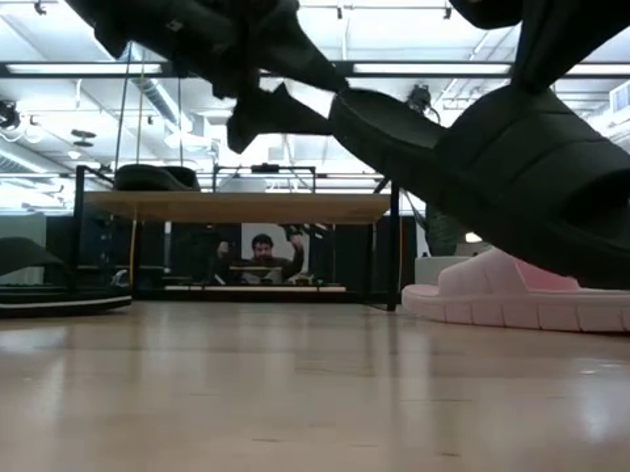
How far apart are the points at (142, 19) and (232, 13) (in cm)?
10.6
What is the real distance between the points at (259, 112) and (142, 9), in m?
0.12
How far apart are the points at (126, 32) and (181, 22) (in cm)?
6.1
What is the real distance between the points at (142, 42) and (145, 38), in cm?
0.9
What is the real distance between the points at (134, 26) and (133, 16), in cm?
0.8
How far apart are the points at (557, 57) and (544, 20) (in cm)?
2.3
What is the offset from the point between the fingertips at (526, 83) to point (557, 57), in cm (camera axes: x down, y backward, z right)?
-1.1, 0.7, 1.1
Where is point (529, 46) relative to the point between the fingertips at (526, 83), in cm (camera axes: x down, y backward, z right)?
-1.8, 0.1, 0.1
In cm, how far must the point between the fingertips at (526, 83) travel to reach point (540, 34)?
2.6
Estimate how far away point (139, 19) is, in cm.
34.5
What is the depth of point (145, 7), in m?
0.34
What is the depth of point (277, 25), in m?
0.31
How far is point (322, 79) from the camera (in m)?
0.31
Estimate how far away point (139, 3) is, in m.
0.34
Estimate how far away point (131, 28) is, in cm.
35.4
